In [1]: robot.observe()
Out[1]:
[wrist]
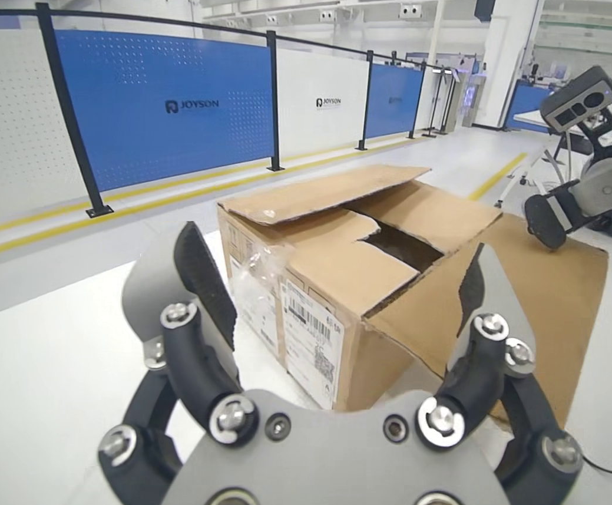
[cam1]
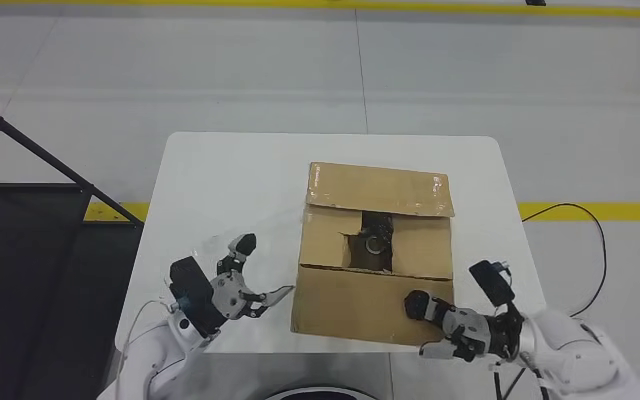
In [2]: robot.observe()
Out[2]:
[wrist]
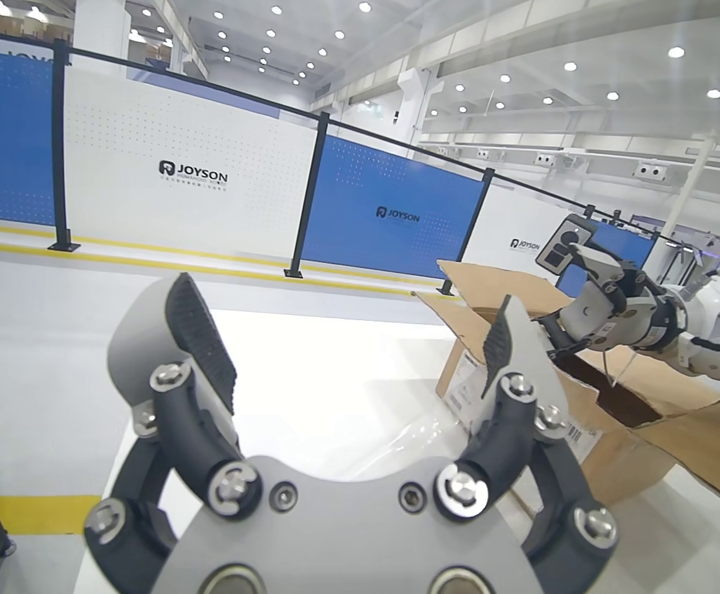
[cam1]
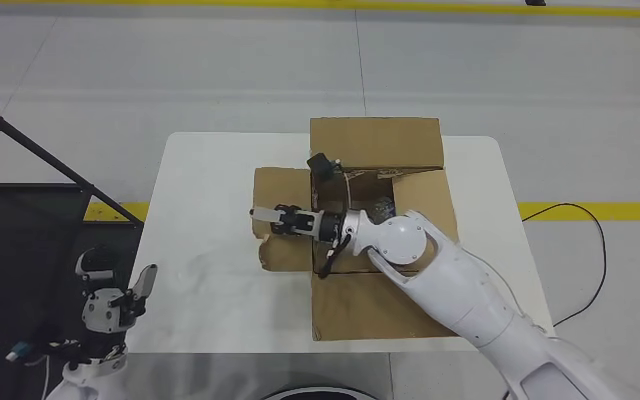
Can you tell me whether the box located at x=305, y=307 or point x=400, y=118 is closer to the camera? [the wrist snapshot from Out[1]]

the box located at x=305, y=307

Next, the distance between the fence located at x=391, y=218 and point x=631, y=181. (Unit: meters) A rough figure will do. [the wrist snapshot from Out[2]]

7.5 m

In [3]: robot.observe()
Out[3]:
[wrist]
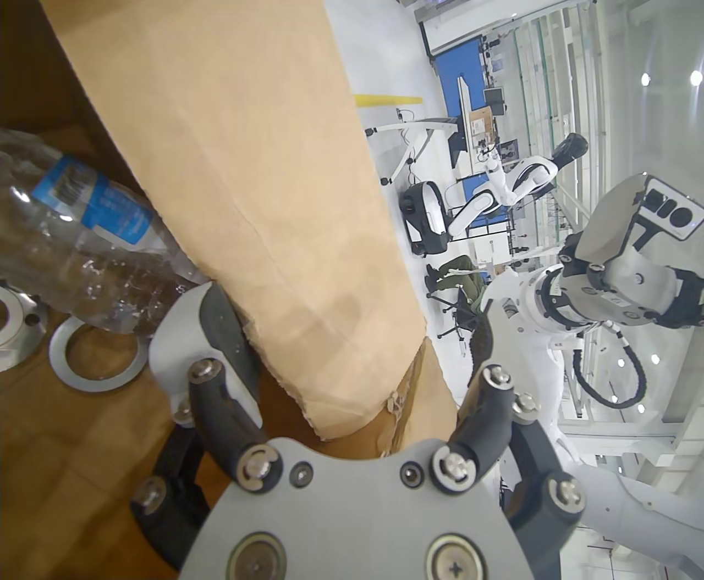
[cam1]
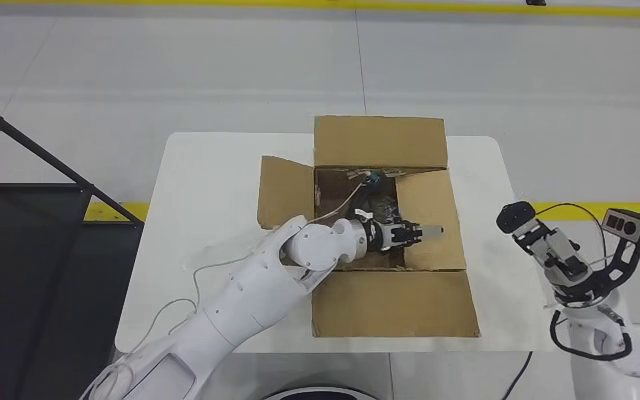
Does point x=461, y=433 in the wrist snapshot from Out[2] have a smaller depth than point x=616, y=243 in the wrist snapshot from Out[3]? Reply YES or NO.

NO

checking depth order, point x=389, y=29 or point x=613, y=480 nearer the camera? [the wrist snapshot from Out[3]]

point x=613, y=480

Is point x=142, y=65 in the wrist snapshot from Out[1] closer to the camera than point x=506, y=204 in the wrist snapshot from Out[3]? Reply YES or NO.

YES

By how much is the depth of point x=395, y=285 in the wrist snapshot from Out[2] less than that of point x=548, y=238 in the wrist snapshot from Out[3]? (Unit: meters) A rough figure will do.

5.2 m

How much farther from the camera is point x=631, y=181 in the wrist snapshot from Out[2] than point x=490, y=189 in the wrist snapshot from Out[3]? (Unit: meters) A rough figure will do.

4.4 m

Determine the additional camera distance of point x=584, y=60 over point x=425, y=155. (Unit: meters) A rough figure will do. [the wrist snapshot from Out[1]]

1.7 m

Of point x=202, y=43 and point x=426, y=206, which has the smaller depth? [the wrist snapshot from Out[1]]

point x=426, y=206

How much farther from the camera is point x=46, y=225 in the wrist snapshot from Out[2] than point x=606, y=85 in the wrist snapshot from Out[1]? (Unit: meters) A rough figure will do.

1.5 m

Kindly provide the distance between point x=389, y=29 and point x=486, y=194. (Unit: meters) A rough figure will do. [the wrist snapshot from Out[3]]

2.6 m

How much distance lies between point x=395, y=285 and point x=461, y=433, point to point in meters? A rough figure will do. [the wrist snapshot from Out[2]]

2.3 m

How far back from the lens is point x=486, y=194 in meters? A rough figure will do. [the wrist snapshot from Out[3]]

2.3 m

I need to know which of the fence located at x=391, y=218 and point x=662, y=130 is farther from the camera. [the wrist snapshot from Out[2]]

point x=662, y=130

